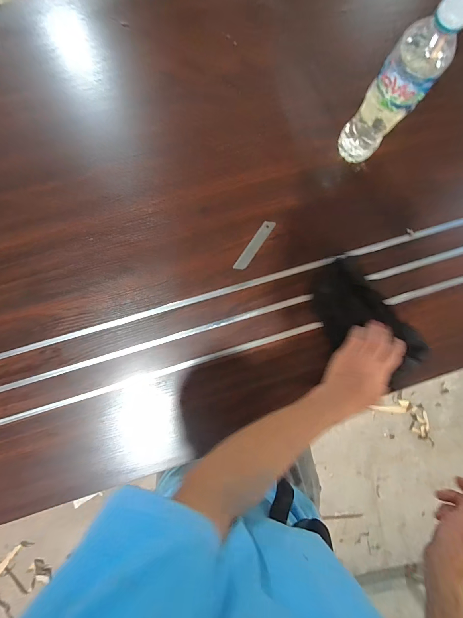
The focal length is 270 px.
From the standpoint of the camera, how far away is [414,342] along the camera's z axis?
44.2 centimetres

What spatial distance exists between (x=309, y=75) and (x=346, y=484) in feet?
5.225

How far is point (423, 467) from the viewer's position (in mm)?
1377

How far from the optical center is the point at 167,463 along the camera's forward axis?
441 millimetres

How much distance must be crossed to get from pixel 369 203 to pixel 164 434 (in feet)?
1.751

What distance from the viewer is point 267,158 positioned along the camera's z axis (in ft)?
1.623

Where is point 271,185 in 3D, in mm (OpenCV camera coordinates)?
(70, -218, 483)

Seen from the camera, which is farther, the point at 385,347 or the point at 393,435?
the point at 393,435

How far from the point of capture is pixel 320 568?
282 millimetres

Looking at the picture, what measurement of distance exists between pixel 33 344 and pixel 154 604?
1.287 ft

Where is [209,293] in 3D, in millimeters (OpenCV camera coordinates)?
(-37, -26, 460)

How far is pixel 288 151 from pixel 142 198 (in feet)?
0.899

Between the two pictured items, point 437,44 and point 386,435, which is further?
point 386,435

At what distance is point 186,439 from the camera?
1.469 ft

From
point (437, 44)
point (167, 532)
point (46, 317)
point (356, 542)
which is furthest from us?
point (356, 542)

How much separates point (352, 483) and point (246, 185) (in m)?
1.487

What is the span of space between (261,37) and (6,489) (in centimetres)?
87.6

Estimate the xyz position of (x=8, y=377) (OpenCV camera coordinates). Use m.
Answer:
(-0.347, 0.106, 0.427)

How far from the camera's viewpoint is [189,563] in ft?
0.688

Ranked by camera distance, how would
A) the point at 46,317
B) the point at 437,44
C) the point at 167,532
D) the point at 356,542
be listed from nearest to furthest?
1. the point at 167,532
2. the point at 437,44
3. the point at 46,317
4. the point at 356,542

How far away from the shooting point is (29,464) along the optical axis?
0.438 m

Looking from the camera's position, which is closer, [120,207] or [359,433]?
[120,207]

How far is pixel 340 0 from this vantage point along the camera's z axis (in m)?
0.539
